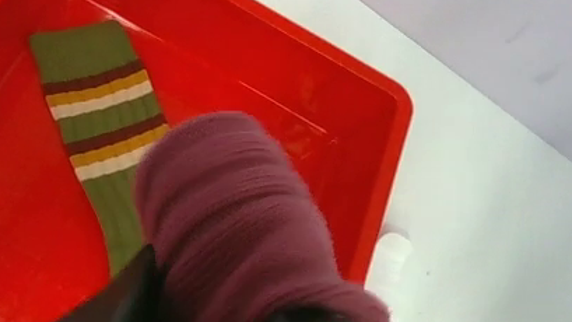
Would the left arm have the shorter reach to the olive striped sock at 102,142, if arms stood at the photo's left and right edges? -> Yes
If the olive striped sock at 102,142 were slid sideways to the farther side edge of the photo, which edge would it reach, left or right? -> Right
